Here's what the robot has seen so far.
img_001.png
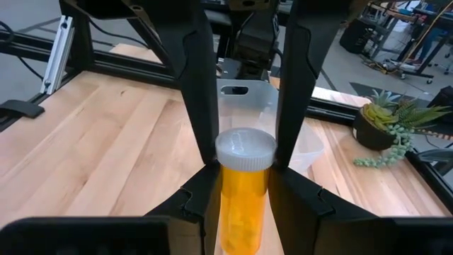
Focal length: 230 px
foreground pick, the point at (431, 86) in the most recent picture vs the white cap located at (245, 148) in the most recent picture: The white cap located at (245, 148) in the most recent picture.
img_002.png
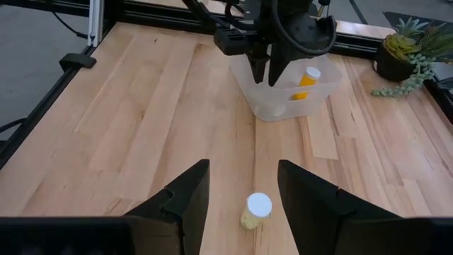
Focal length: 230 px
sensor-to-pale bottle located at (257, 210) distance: 24cm.
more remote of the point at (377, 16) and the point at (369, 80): The point at (377, 16).
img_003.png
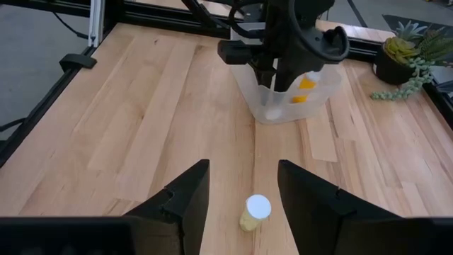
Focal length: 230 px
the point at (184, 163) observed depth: 33cm.
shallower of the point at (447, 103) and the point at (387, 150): The point at (387, 150).
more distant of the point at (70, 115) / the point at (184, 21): The point at (184, 21).
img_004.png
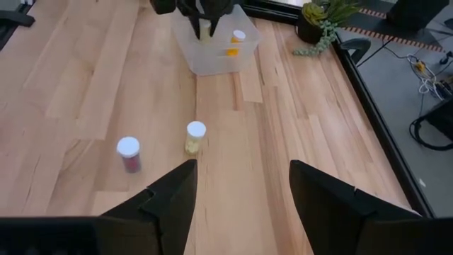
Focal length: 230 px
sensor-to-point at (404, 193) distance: 42cm.
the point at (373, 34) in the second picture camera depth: 62cm.
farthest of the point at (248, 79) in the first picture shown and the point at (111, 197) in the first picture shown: The point at (248, 79) in the first picture shown.
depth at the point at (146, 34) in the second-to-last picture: 52cm.
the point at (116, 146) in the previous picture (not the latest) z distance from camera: 33cm.
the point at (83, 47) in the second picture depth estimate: 48cm.
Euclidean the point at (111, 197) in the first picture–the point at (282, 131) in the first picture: 27cm.
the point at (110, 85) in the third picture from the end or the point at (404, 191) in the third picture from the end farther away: The point at (110, 85) in the third picture from the end.
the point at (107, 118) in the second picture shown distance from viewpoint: 36cm.
